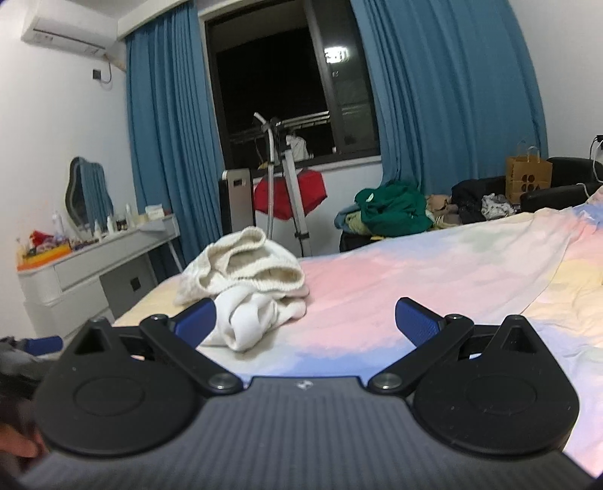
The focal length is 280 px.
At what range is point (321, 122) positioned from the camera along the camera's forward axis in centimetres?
190.2

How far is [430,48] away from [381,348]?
1856 mm

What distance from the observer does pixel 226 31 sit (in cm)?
179.2

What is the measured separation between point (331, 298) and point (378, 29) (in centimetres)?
173.9

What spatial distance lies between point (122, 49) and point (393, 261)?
2705 mm

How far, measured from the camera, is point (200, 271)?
1.584ft

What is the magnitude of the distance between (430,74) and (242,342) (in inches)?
71.46

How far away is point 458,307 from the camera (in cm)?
41.0

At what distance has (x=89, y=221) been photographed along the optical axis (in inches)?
55.87

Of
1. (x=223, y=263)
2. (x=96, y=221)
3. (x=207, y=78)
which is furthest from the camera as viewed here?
(x=207, y=78)

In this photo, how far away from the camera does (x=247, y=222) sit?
139.4 centimetres

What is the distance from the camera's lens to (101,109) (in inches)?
60.57

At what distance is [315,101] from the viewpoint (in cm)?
185.6

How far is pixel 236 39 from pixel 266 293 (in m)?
2.199

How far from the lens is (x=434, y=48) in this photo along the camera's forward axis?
4.555 ft

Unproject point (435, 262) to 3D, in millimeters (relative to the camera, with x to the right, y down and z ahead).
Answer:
(280, 55, 570)

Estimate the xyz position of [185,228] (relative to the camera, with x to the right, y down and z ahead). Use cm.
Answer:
(-90.7, -6.2, 196.7)

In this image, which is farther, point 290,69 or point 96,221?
point 290,69

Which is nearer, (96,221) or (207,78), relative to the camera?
(96,221)

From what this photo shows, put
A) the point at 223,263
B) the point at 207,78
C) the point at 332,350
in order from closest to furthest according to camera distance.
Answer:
the point at 332,350 → the point at 223,263 → the point at 207,78

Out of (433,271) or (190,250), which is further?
(190,250)

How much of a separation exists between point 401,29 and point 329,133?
928 millimetres

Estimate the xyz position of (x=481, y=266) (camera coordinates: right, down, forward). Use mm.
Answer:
(363, 61, 505)
